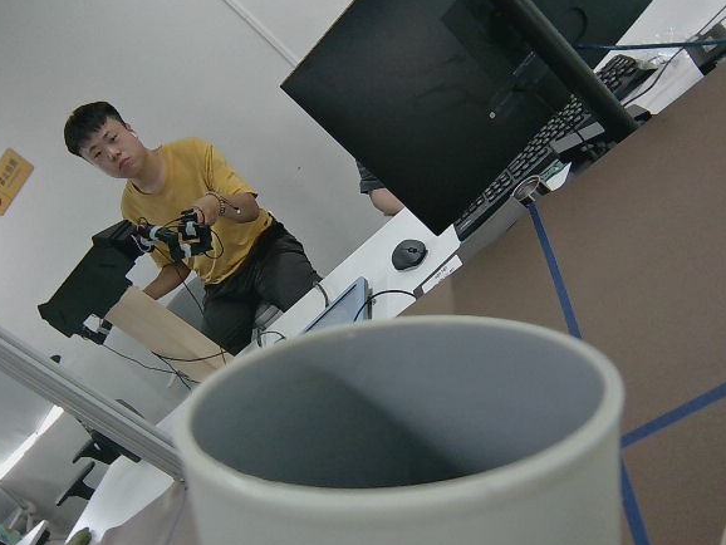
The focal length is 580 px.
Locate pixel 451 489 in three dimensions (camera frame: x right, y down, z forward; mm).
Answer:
(12, 31, 82)

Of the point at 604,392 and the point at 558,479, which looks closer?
the point at 558,479

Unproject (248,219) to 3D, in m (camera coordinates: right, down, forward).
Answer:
(-0.416, -0.193, 2.104)

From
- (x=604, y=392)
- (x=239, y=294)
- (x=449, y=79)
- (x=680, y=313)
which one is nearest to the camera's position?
(x=604, y=392)

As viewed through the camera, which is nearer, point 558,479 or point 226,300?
point 558,479

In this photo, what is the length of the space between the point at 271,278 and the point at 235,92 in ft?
3.516

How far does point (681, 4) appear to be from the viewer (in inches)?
41.42

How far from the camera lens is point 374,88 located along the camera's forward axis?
0.782 m

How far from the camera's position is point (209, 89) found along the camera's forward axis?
2.670 meters

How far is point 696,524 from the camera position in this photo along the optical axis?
0.354 meters

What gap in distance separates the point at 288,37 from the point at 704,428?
247.4 centimetres

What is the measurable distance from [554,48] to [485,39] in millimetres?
102

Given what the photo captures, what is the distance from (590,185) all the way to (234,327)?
1664mm

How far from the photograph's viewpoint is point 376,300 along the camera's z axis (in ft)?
4.177

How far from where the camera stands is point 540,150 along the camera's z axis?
3.512 ft

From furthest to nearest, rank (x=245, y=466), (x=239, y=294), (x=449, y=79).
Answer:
(x=239, y=294)
(x=449, y=79)
(x=245, y=466)

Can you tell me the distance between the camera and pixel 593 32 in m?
0.834

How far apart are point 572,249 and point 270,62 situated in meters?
2.235

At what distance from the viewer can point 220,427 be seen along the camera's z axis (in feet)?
0.404

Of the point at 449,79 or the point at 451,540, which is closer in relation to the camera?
the point at 451,540

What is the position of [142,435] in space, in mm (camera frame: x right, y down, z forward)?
(-399, 295, 1053)

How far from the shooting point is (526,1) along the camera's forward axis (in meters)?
0.712

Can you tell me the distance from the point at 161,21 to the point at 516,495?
2830 mm
